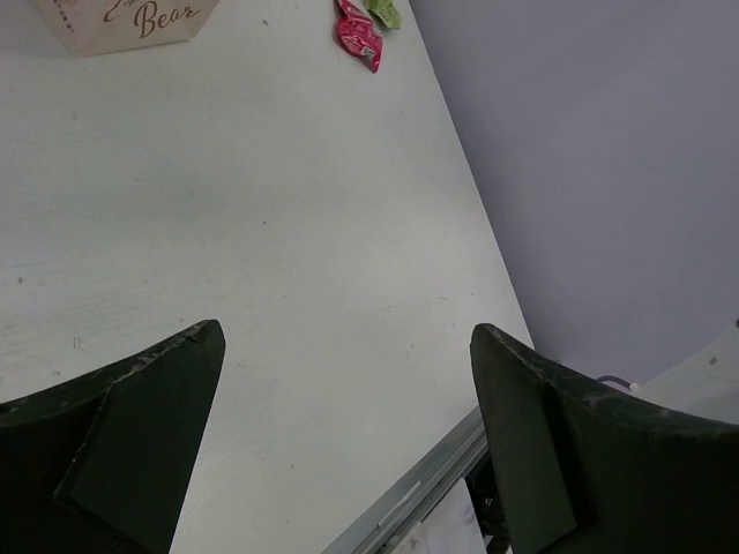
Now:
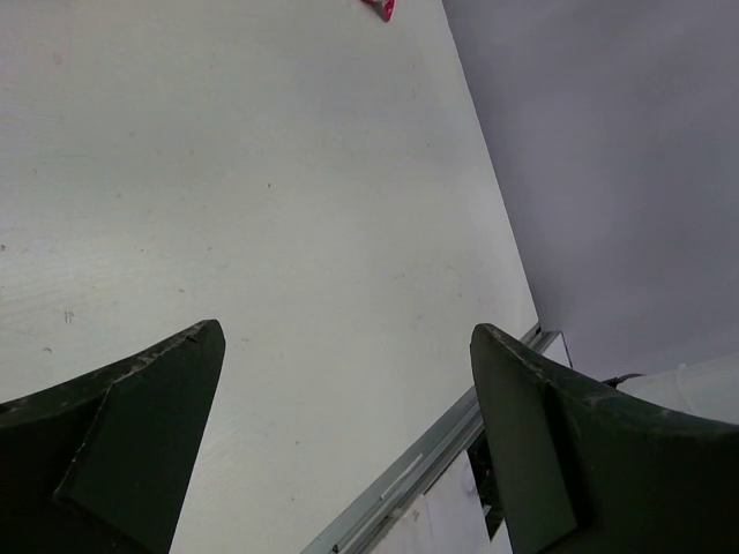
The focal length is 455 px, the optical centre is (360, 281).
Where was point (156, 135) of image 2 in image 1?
[160, 179]
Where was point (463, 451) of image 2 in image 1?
[461, 479]
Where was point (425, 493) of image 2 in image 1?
[423, 520]
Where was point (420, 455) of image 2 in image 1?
[418, 483]
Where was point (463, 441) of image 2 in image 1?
[461, 468]
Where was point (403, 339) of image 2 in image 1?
[397, 368]
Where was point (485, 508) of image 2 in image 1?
[486, 538]
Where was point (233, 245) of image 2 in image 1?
[230, 277]
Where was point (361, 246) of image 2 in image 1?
[354, 278]
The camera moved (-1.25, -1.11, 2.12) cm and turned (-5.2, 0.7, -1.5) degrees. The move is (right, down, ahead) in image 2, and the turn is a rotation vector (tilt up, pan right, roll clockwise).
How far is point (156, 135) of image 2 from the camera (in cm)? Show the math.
Same point in image 1: (160, 179)
Lens distortion: small
Corrected for the turn = (160, 179) rotated by (5.2, -0.7, 1.5) degrees = (151, 128)
Shift in y = 128 - 135 = -7 px, too small to triangulate
Depth by eye ≈ 30.0 cm
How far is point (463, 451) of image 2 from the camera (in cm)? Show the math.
Same point in image 1: (461, 479)
Lens distortion: small
Corrected for the turn = (461, 479) rotated by (5.2, -0.7, 1.5) degrees = (447, 434)
Shift in y = 434 - 451 = -17 px
Pixels from centre = 434 - 281 = 153 px
Depth = (focal length * move down - pixels from centre * move ahead) / shift = (455 * (-1.11) - 153 * 2.12) / (-17) = (-505.05 - 324.36) / (-17) = -829.41 / (-17) = 48.8 cm
